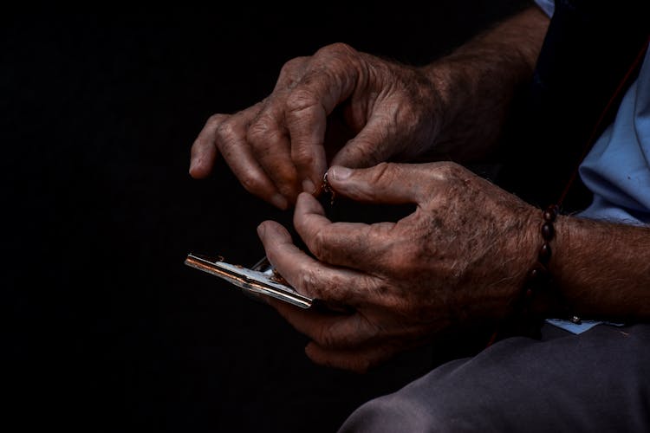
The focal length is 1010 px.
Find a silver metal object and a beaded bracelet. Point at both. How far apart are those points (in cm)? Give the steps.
Silver metal object: at (250, 278), depth: about 59.1 cm
Beaded bracelet: at (542, 261), depth: about 57.6 cm
Difference across the image: about 16.8 cm
Depth difference = 59.1 - 57.6 = 1.5 cm
Straight-line distance = sqrt(difference across the image^2 + depth difference^2) = sqrt(16.8^2 + 1.5^2) = 16.9 cm
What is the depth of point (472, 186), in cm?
57.8
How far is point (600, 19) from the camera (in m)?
0.669
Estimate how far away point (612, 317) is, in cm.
59.0
